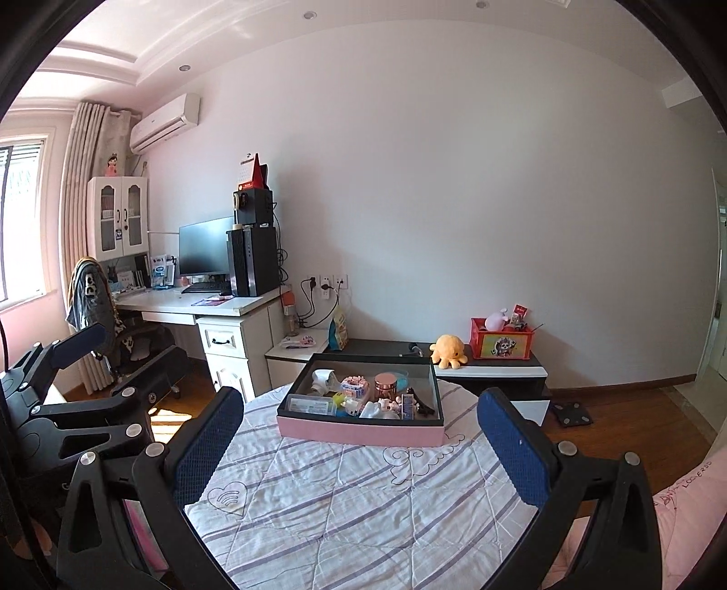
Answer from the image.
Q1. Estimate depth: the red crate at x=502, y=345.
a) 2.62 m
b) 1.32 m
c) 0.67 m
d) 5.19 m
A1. b

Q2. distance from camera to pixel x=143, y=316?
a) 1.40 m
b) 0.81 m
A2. a

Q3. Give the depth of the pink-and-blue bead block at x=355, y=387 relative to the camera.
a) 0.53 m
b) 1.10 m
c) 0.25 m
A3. a

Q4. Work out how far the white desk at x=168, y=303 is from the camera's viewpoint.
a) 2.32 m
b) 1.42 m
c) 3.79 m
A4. b

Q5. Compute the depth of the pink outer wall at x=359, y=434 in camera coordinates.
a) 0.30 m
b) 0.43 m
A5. b

